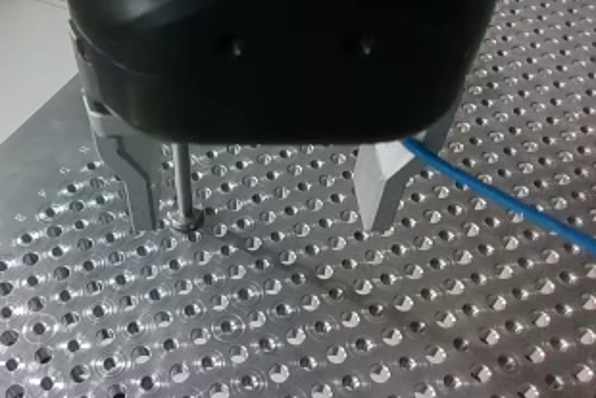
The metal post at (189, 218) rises 6 centimeters from the table.
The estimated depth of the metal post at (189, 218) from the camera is 32 centimeters.
